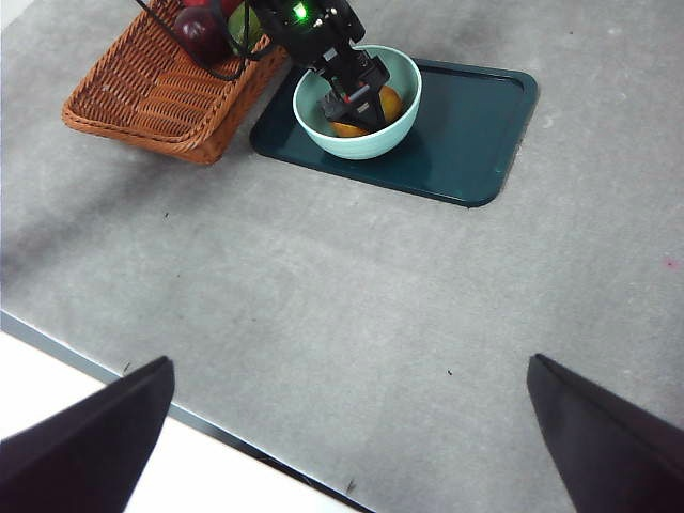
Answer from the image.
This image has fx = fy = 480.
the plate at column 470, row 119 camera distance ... 47.0 centimeters
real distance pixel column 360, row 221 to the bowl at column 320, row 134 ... 9.2 centimeters
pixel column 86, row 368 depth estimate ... 42.9 centimeters
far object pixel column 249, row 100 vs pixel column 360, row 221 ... pixel column 249, row 100
